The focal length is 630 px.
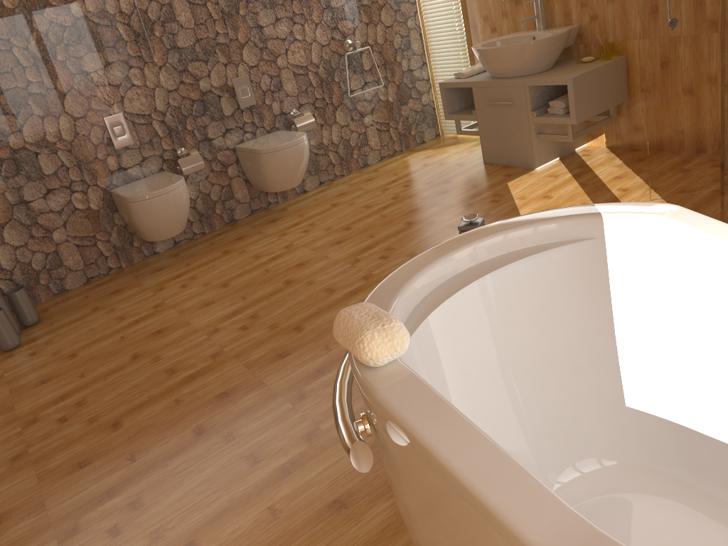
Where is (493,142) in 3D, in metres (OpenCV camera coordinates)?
(0.87, -0.88, 4.24)

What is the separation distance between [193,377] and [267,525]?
100 centimetres

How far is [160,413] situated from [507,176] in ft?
8.57

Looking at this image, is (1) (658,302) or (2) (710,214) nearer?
(1) (658,302)

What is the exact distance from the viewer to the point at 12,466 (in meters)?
2.33

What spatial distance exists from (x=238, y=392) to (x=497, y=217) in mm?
1762

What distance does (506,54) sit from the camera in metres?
3.83

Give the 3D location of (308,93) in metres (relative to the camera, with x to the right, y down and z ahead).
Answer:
(-0.40, -1.31, 4.59)

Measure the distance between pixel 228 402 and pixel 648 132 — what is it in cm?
227

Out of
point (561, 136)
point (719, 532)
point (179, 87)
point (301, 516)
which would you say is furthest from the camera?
point (179, 87)

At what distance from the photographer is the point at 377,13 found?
15.6 feet

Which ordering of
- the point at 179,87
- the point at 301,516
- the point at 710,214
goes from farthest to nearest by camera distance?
the point at 179,87
the point at 710,214
the point at 301,516

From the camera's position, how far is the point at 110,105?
12.6 feet

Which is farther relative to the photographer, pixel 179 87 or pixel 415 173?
pixel 415 173

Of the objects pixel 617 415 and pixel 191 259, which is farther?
pixel 191 259

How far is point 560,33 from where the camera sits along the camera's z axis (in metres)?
3.76

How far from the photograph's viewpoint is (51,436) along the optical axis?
2.46 m

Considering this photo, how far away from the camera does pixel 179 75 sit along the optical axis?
4046 mm

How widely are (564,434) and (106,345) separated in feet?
7.66

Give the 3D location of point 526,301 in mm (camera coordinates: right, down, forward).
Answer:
(398, 69, 1545)

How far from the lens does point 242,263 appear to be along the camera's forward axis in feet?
12.2

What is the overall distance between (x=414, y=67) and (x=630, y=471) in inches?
162

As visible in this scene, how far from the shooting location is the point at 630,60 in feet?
12.3
